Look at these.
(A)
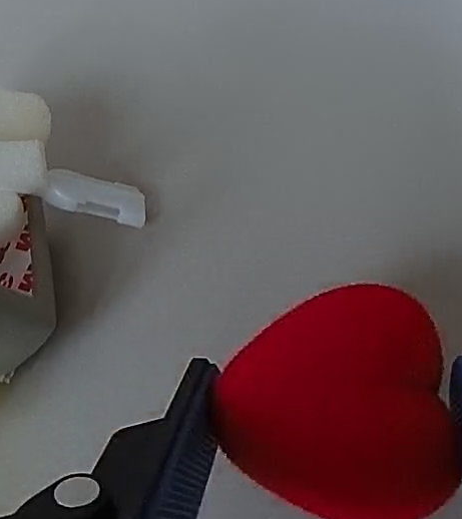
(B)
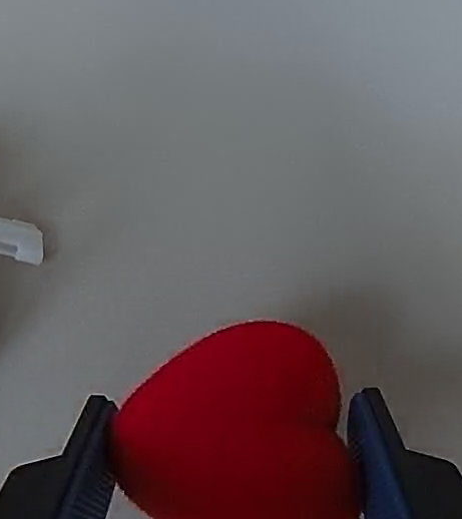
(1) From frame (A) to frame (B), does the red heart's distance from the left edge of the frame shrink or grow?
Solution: shrink
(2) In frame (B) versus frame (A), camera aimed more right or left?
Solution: right
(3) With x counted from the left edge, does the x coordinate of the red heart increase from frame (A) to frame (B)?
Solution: no
